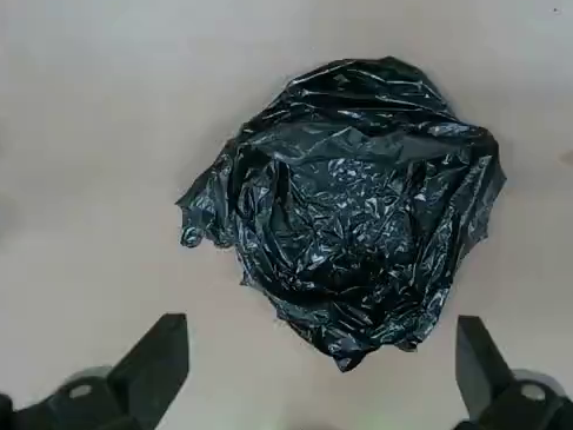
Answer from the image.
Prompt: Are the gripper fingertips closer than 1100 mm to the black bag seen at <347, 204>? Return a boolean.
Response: True

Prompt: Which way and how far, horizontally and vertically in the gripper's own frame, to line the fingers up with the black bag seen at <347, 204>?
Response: 1 mm left; 44 mm down

